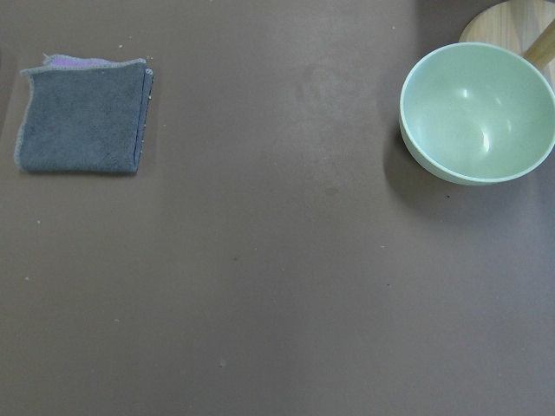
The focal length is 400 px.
Operator: How much is the width of the folded grey cloth? (in centimeters)
Robot: About 12.7 cm.
